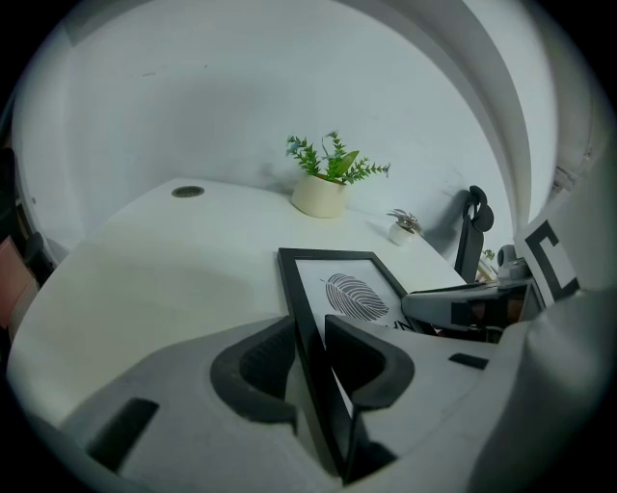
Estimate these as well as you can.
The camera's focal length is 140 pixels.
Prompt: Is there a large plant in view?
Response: yes

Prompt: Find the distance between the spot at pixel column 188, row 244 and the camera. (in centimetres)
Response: 14.5 cm

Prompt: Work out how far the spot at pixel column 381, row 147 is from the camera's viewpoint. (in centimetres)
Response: 33.8 cm

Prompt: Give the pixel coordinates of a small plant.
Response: column 404, row 226

